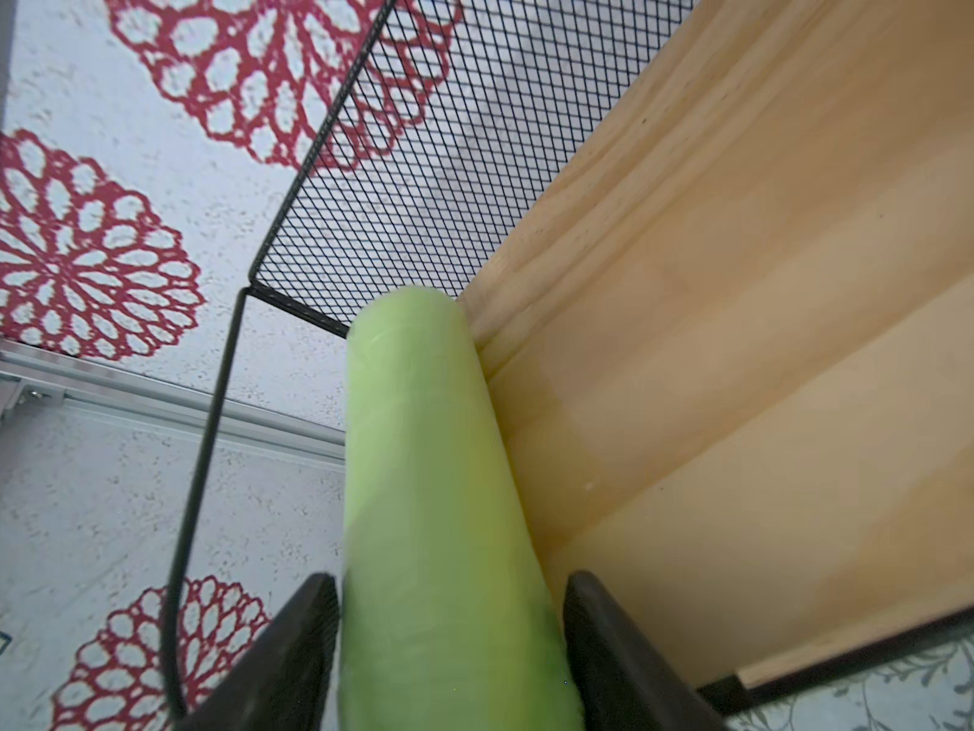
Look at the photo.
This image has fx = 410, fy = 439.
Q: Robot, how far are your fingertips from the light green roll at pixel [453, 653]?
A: That's about 0.9 inches.
